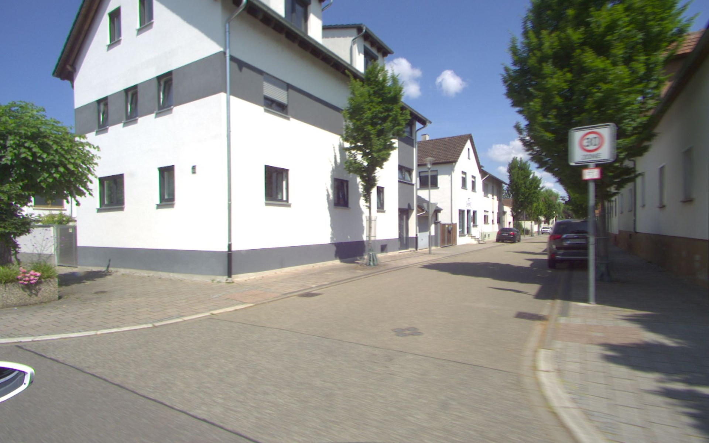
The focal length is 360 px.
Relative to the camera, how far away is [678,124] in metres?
9.62

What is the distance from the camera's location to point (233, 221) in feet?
33.7

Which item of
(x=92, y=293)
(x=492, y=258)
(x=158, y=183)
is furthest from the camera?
(x=492, y=258)

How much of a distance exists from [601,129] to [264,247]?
371 inches

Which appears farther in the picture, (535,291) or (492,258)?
(492,258)

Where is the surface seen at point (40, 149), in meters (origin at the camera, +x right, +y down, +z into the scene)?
(-7.35, -1.76, 8.46)

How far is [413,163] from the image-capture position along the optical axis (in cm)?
2164

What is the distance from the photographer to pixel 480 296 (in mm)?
7811

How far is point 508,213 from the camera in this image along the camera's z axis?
1975 inches

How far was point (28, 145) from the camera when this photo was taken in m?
8.35

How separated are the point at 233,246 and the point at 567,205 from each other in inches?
1200

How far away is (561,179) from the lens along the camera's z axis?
9.54 m

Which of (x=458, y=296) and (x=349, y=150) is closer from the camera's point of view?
(x=458, y=296)

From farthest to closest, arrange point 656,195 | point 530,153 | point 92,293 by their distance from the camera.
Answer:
1. point 656,195
2. point 530,153
3. point 92,293

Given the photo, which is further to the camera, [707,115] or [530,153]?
[530,153]

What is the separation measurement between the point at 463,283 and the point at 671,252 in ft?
22.3

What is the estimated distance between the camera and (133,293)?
8.96m

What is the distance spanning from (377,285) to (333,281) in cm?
152

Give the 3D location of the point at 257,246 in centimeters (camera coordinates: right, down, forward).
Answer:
(-299, 53, 1116)

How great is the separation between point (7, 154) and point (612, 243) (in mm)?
14381

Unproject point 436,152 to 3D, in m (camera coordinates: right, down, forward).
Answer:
(7.16, -6.40, 31.78)

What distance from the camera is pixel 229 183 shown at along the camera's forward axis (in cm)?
1008

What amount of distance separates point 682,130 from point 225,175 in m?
12.1
